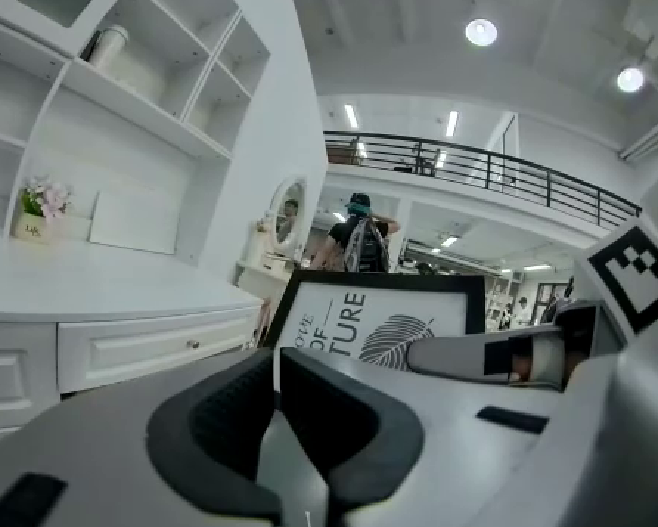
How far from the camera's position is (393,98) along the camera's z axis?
410.7cm

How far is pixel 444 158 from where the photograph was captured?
401.5cm

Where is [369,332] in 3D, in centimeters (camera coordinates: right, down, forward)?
(3.7, 6.2, 20.1)

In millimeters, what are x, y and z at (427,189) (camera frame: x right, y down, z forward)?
(1721, -1222, 3713)

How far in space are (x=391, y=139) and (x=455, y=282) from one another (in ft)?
15.982

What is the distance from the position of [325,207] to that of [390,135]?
223.5cm

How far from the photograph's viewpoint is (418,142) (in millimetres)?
4025

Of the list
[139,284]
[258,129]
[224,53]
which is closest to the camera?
[139,284]

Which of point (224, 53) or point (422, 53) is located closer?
point (224, 53)

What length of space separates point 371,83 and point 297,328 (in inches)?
208.33

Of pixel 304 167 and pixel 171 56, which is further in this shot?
pixel 304 167

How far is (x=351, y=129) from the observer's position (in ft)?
15.809

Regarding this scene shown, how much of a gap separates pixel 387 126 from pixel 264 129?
4305 millimetres

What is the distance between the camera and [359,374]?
0.087 meters

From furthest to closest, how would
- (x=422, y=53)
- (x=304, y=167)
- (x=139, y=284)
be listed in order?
(x=422, y=53) → (x=304, y=167) → (x=139, y=284)

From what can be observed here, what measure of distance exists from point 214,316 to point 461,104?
571.6 centimetres

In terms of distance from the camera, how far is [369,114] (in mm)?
4556

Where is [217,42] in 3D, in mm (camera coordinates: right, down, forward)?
(-374, -852, 539)

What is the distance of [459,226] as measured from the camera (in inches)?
196.40

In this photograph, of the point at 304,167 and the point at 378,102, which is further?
the point at 378,102

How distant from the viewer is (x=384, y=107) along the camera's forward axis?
4.316m

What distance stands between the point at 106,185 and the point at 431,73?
17.764 feet

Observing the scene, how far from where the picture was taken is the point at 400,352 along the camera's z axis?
0.179 metres
